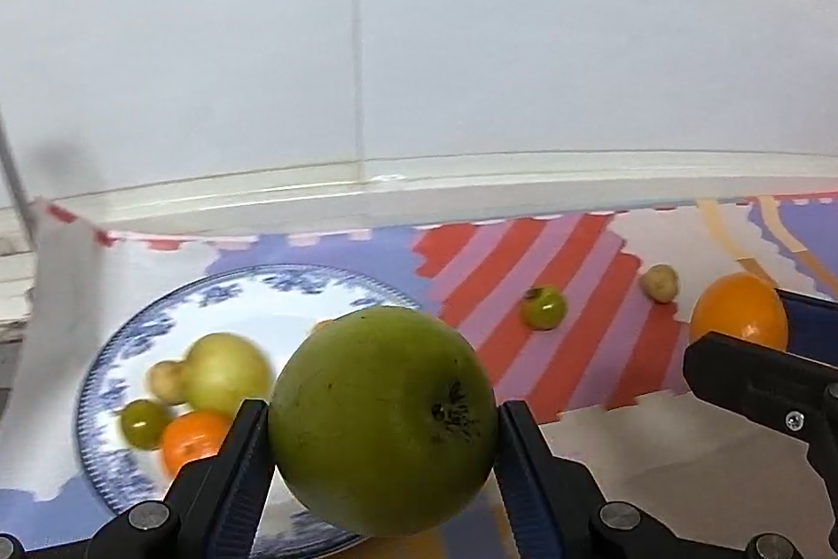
Query: Depth-wise, the large green apple or the blue-and-white plate: which comes first?
Result: The large green apple.
Query: The large green apple — how wide is it in reality? Roughly is fine.
Result: 2 inches.
Query: Could you work out the distance between the large green apple @ (381, 425) and the blue-and-white plate @ (273, 305)? Roughly is fine.
Result: 11 inches.
